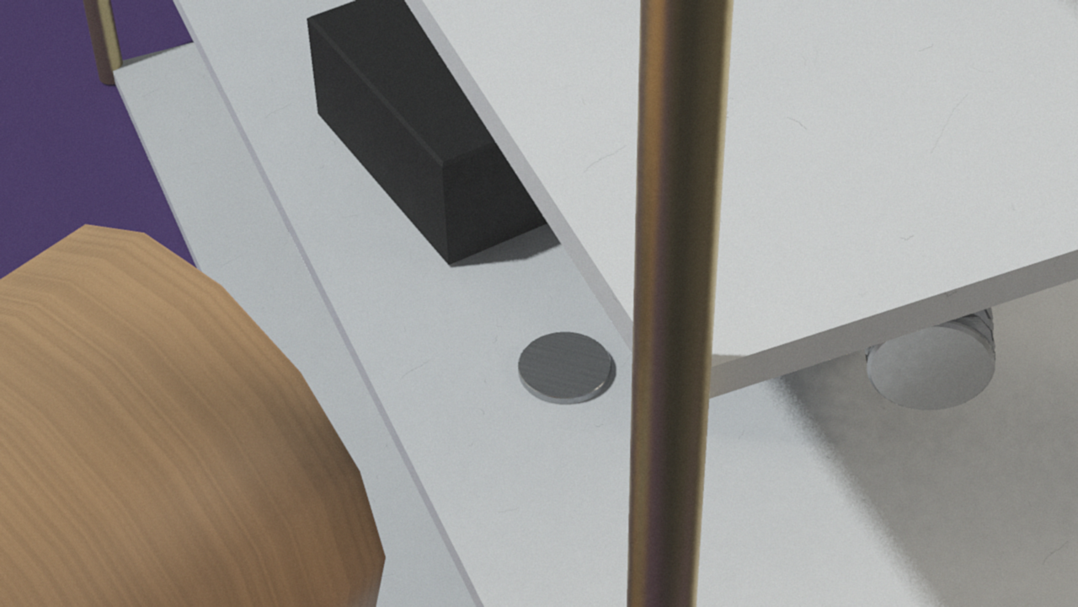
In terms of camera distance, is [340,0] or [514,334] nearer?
[514,334]

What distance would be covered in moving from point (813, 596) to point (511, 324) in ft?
0.316

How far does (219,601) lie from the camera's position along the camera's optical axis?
24.1 centimetres

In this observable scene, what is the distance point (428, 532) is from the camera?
577 millimetres

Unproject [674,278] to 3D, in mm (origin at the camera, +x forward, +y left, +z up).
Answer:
(230, -15, 3)

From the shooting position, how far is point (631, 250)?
0.870 feet

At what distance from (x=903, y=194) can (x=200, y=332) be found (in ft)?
0.314

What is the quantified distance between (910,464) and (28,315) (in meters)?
0.220

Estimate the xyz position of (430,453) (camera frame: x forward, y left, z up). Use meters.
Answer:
(0.420, 0.022, -0.031)

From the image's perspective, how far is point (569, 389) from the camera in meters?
0.429

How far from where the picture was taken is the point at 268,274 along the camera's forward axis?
0.656 meters

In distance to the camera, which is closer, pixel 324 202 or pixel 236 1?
pixel 324 202

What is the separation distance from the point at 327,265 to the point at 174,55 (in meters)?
0.305

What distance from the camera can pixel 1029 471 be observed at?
1.356 ft

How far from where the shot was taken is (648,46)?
0.688ft

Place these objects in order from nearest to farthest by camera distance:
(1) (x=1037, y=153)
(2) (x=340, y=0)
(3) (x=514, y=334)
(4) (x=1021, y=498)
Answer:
(1) (x=1037, y=153) < (4) (x=1021, y=498) < (3) (x=514, y=334) < (2) (x=340, y=0)

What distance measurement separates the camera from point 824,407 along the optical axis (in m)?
0.427

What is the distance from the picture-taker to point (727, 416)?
42.6 cm

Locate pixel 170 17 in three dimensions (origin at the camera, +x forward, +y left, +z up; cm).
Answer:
(77.1, 14.0, 10.9)

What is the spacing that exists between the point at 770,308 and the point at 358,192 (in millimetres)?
236

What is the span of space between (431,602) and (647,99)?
14.26 inches

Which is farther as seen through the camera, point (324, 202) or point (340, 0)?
point (340, 0)

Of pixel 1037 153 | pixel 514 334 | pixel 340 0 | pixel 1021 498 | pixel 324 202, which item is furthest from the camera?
pixel 340 0
